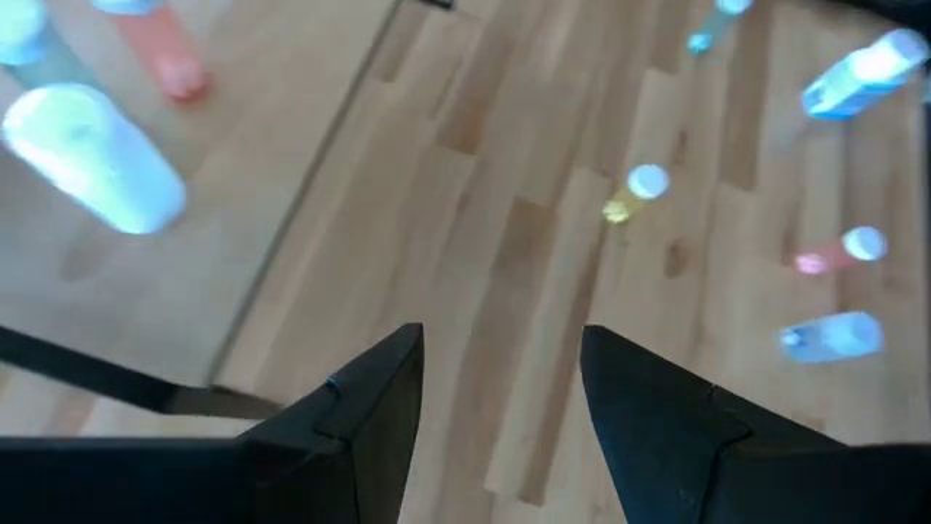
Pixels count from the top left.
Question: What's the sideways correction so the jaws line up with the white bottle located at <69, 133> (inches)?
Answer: 5.6 left

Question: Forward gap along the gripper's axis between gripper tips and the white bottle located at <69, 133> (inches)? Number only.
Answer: 2.5

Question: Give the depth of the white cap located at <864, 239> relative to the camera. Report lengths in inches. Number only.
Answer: 14.6

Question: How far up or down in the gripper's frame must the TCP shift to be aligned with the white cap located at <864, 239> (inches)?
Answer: 2.0 down

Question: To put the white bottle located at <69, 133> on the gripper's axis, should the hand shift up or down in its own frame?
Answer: up

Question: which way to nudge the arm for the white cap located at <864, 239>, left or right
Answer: right

